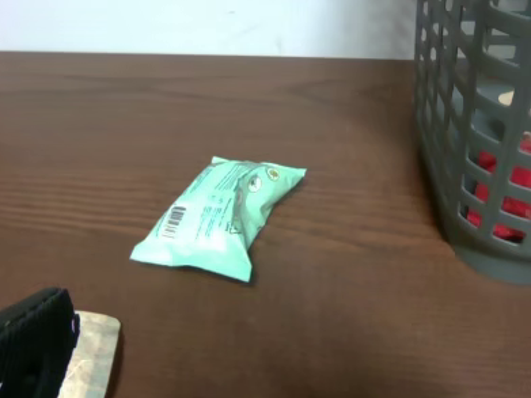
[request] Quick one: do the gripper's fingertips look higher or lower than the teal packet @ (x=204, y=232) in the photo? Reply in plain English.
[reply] In the photo, the gripper's fingertips appear lower than the teal packet @ (x=204, y=232).
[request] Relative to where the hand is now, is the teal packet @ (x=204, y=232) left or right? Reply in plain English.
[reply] From the hand's current position, the teal packet @ (x=204, y=232) is to the left.
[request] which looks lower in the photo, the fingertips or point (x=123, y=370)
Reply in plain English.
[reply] In the photo, point (x=123, y=370) appears lower than the fingertips.
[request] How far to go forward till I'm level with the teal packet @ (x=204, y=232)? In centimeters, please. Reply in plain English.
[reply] Along the tool axis, the teal packet @ (x=204, y=232) sits beyond the tool tip by 17.0cm.
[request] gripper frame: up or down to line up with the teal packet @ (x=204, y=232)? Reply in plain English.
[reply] In the gripper's frame, the vertical direction toward the teal packet @ (x=204, y=232) is down.
